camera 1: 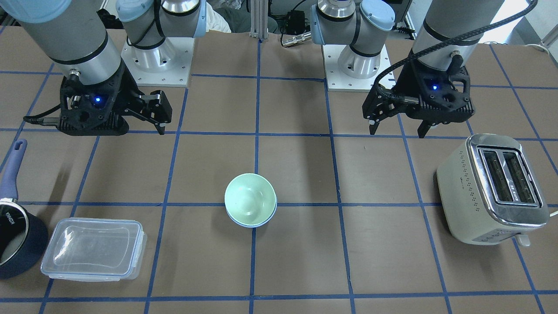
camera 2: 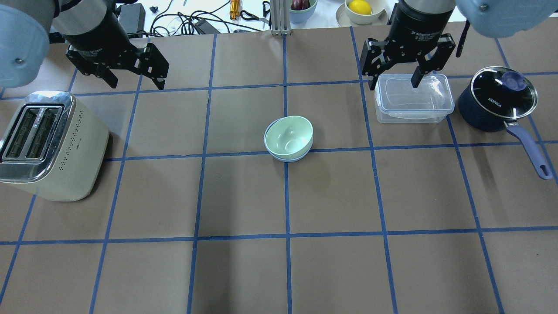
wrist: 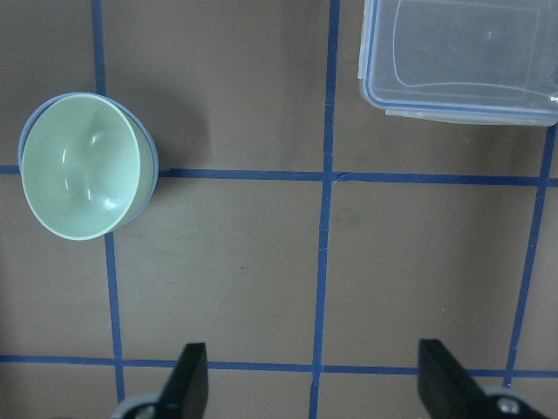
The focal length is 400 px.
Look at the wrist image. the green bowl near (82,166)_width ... 13.3 cm
